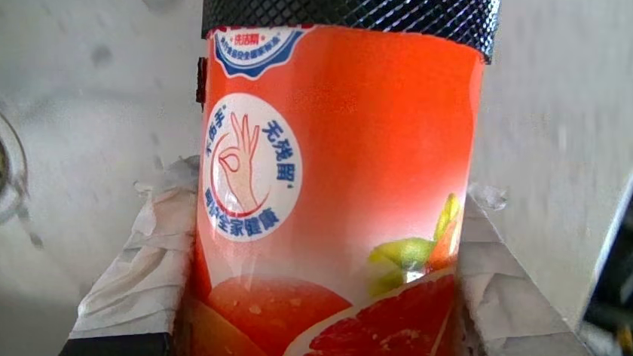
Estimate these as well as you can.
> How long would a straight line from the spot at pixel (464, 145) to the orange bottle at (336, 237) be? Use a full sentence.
In the real scene, the spot at pixel (464, 145) and the orange bottle at (336, 237) are separated by 1.2 inches, point to point.
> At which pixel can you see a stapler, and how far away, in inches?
This photo doesn't show any stapler.
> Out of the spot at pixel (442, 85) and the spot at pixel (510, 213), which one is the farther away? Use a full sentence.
In terms of distance to the camera, between the spot at pixel (442, 85) and the spot at pixel (510, 213) the larger belongs to the spot at pixel (510, 213).
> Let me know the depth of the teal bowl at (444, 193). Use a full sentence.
I don't see the teal bowl anywhere in the frame.
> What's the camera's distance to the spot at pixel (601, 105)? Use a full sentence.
From the lens, the spot at pixel (601, 105) is about 6.4 inches away.
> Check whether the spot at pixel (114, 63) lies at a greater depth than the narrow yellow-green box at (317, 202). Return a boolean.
The camera can't see the narrow yellow-green box from here.
